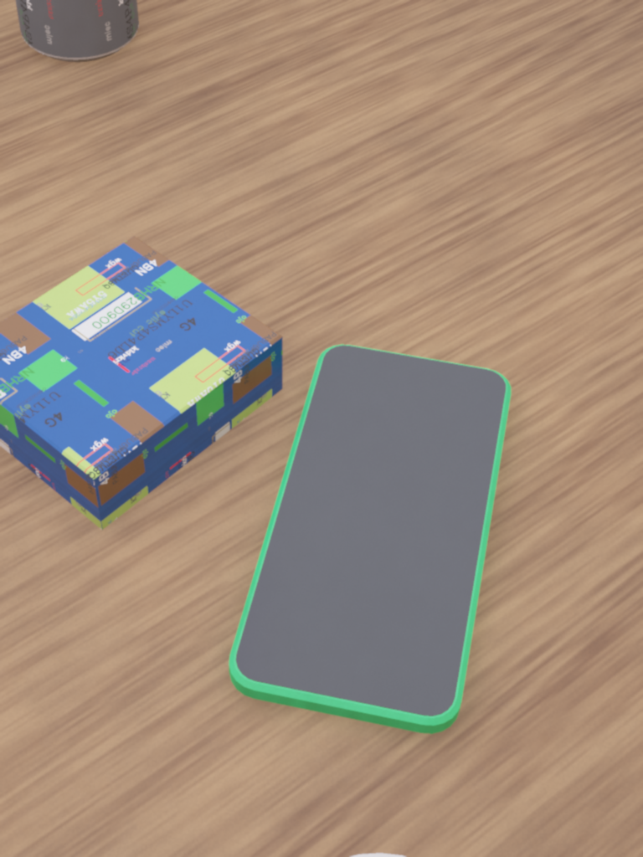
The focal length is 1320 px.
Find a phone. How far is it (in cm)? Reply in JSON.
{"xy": [377, 542], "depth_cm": 40.8}
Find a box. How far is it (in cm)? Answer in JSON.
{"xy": [128, 377], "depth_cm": 42.4}
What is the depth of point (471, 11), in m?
0.619
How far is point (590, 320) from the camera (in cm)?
48.6
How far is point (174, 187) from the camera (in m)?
0.530
